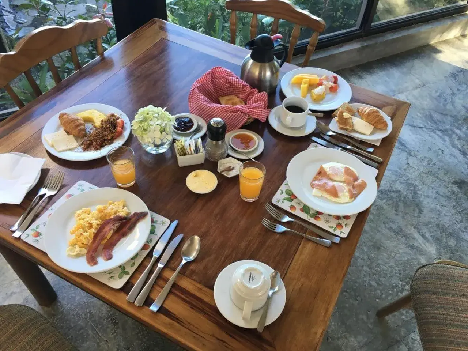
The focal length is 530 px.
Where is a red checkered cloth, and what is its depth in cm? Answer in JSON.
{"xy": [224, 88], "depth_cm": 148.3}
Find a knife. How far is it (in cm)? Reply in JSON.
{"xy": [153, 260], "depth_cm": 112.7}
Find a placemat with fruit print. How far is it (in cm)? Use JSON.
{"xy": [116, 272], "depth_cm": 110.7}
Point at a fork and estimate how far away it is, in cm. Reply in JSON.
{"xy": [309, 227], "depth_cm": 120.7}
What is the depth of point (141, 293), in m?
1.073
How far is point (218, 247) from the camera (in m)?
1.159
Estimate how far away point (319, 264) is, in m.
1.150
